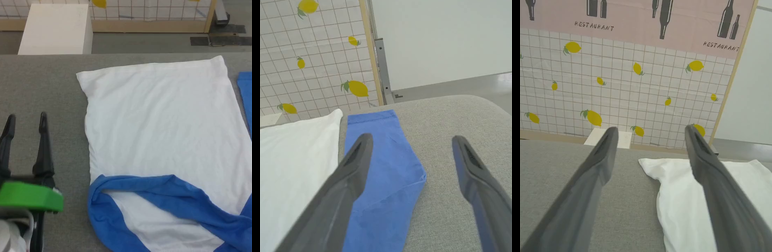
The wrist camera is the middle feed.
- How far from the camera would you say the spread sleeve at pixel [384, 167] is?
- about 30.5 cm
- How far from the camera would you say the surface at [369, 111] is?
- about 47.2 cm
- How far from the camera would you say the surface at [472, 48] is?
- about 107.9 cm
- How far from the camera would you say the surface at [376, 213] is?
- about 23.4 cm
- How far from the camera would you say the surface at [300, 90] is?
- about 95.0 cm
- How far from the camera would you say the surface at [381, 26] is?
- about 98.2 cm
